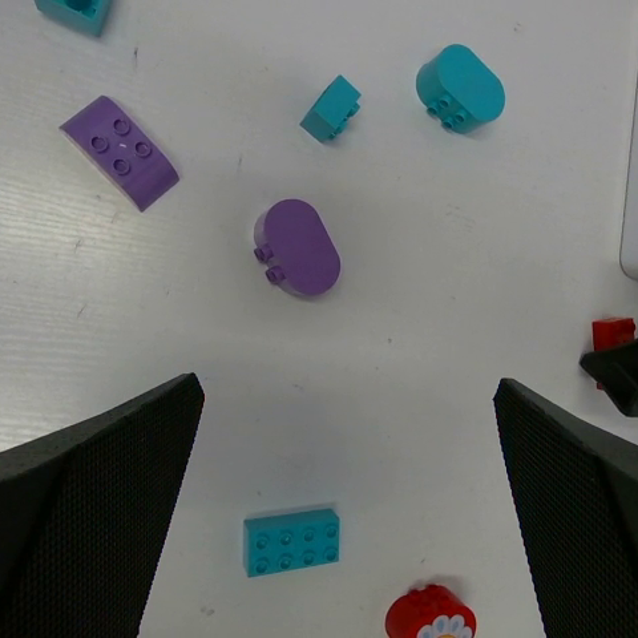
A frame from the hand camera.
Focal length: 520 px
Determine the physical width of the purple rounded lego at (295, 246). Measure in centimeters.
4.2 cm
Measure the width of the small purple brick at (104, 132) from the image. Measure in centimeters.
3.0 cm
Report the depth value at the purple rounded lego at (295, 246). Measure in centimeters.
32.4 cm
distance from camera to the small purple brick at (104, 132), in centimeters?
28.8 cm
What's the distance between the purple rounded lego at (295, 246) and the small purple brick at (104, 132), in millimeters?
124 mm
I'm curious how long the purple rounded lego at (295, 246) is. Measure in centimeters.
6.1 cm
